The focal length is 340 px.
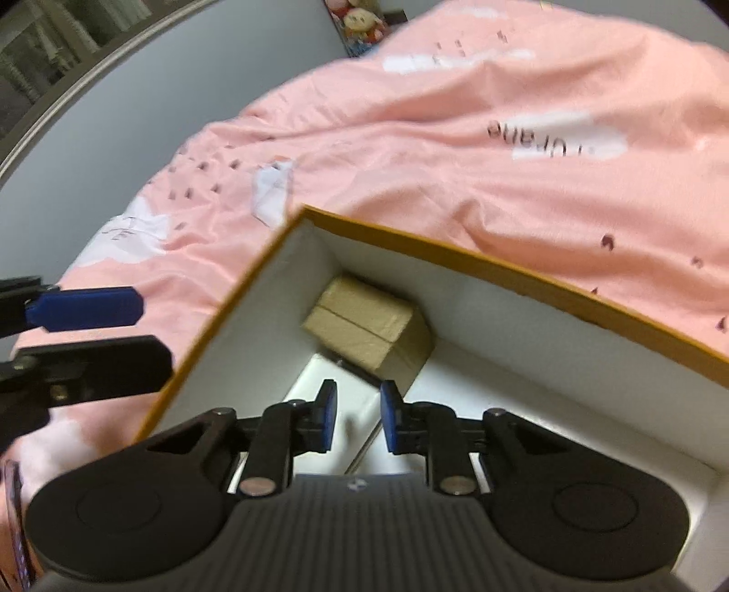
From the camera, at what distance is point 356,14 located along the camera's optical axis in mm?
1284

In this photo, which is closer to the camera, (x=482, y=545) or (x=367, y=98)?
(x=482, y=545)

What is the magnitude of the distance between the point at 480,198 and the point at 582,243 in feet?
0.27

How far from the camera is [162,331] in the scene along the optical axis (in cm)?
25.8

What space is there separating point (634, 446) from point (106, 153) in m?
1.47

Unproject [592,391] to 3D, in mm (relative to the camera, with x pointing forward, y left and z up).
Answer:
(142, -120, -44)

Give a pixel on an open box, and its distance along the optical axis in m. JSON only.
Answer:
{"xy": [501, 269], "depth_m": 0.115}

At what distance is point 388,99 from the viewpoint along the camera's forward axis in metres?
0.33

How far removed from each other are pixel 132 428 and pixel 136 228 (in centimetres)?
26.8

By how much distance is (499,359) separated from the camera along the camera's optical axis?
188 mm

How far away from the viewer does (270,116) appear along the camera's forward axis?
15.66 inches

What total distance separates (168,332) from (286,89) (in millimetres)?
378

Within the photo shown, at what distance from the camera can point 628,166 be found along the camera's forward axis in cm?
20.0

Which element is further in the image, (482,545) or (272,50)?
(272,50)

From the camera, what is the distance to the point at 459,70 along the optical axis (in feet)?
1.02

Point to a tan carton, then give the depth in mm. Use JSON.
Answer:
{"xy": [369, 328], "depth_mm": 191}

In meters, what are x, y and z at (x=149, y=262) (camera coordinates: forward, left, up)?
(0.297, 0.211, 0.045)

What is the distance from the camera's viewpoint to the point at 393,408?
0.341 ft

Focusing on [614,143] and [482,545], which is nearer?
[482,545]
